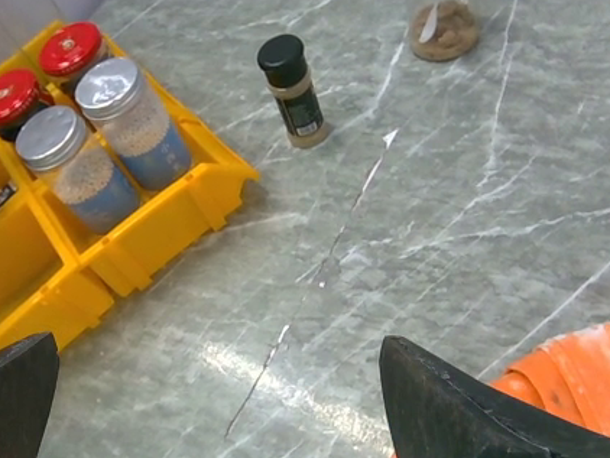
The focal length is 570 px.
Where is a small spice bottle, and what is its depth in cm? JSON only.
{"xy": [279, 58], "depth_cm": 47.4}
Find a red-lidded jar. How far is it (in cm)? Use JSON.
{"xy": [13, 97], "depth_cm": 52.4}
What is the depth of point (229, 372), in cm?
46.7
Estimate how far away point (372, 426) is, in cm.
40.7
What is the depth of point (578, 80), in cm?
48.7
